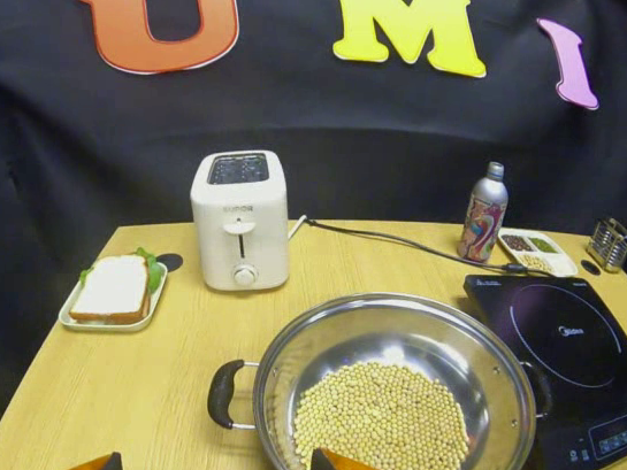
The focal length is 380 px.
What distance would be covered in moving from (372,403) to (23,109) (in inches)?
33.61

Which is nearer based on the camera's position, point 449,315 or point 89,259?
point 449,315

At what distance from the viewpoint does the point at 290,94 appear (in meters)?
0.688

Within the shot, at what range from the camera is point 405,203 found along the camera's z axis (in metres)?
0.827

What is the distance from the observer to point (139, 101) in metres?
0.629

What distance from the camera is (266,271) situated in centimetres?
49.2

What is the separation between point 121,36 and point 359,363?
755 mm

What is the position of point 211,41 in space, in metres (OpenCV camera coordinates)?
(-0.161, -0.437, 0.608)

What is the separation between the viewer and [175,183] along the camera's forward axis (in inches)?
28.25

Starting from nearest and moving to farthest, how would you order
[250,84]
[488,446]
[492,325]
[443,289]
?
[488,446]
[492,325]
[443,289]
[250,84]

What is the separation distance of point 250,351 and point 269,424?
0.501 feet

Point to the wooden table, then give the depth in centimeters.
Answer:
(178, 393), 33.4 centimeters

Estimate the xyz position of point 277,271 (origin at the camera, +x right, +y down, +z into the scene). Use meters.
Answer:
(-0.049, 0.057, 0.501)

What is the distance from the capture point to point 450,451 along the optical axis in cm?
27.7

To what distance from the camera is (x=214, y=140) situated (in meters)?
0.699

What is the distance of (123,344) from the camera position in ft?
1.287

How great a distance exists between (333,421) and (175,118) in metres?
0.651

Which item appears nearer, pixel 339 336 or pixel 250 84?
pixel 339 336
